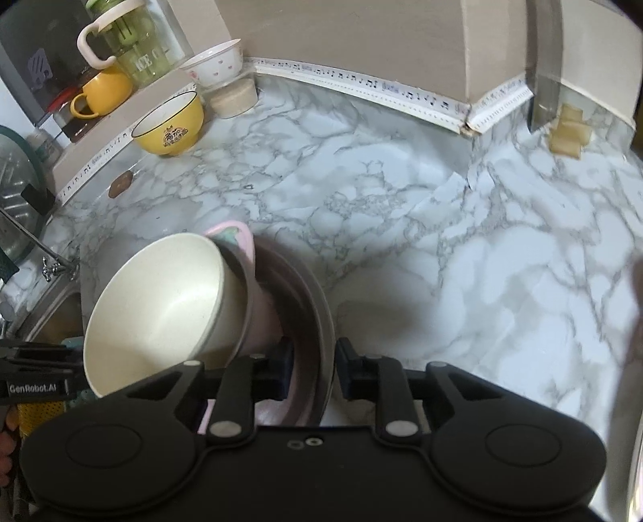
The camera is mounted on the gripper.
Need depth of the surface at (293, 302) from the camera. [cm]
15.6 cm

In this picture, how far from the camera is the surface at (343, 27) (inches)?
9.3 in

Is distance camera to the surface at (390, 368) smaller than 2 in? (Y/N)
N

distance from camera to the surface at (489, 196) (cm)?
23.7 cm

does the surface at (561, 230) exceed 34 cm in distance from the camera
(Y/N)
N

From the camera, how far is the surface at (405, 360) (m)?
0.187 m

